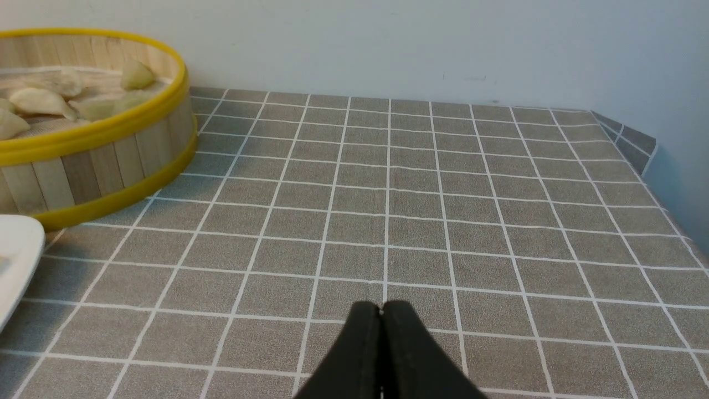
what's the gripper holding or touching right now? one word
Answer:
Nothing
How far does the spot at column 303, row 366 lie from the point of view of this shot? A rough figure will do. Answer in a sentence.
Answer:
Measured from the camera, the spot at column 303, row 366 is 288mm away.
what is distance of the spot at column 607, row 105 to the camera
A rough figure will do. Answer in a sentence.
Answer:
From where the picture was taken, the spot at column 607, row 105 is about 609mm away.
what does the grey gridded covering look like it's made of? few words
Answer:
Woven fabric, by the look of it
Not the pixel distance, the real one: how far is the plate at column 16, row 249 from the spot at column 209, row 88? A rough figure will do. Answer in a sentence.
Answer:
In the real scene, the plate at column 16, row 249 and the spot at column 209, row 88 are separated by 317mm, point to point.
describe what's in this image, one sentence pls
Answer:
A dark gripper points over a mostly empty grey surface with a pale grid pattern, with a yellow-rimmed round basket holding pale pieces and part of a white object at the left.
